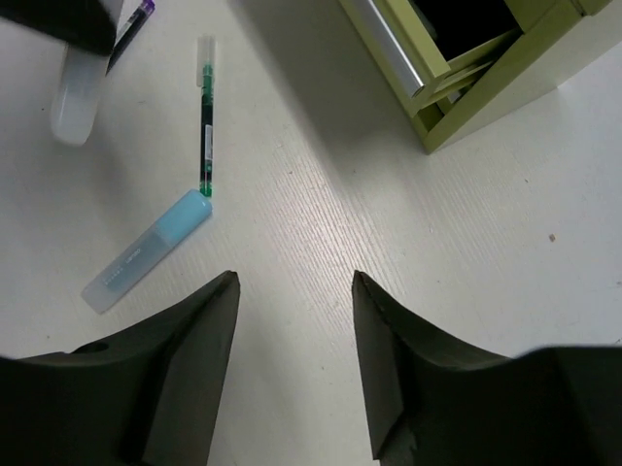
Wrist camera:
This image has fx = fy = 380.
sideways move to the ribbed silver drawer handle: right by 2.2 inches
